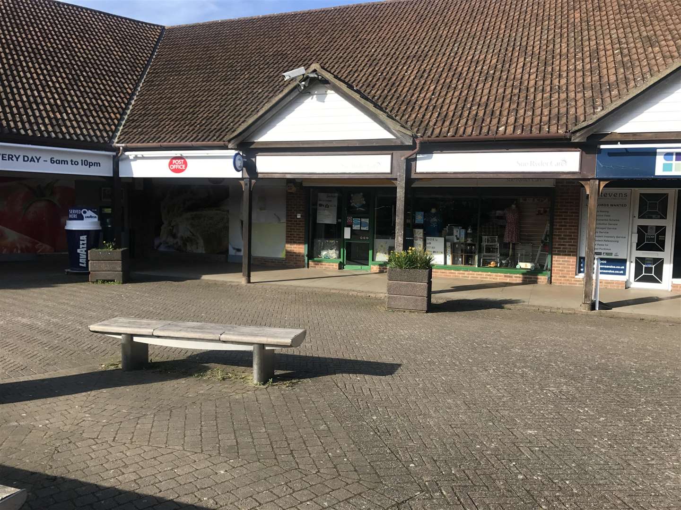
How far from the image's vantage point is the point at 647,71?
38.1 feet

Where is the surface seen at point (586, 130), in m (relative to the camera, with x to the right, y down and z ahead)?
(4.61, -2.34, 10.65)

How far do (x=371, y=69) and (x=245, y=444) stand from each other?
1266 cm

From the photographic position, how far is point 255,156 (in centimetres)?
1357

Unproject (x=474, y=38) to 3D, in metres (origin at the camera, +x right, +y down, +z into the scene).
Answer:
(3.67, -5.95, 15.55)

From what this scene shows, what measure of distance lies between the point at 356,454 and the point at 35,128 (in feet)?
42.1

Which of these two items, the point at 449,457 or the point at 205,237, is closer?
the point at 449,457

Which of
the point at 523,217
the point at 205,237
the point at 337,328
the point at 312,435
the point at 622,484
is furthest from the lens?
the point at 205,237

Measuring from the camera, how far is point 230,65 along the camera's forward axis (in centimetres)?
1791

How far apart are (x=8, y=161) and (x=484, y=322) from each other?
11.3 metres

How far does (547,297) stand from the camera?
40.1 feet

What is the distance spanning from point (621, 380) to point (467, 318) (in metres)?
3.77

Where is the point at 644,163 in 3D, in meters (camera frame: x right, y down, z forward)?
(5.66, -1.70, 10.55)

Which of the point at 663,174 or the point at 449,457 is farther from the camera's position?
the point at 663,174

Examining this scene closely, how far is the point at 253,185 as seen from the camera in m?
13.7

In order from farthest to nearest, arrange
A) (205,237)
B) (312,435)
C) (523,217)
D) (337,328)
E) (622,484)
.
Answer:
(205,237) → (523,217) → (337,328) → (312,435) → (622,484)

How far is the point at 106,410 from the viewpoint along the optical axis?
5273 millimetres

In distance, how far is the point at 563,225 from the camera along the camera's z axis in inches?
551

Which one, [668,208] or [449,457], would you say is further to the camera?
[668,208]

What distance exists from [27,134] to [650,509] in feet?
46.7

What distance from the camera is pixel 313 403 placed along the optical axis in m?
5.52

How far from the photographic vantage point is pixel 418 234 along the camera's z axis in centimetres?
1563

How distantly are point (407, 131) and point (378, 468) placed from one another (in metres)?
8.80
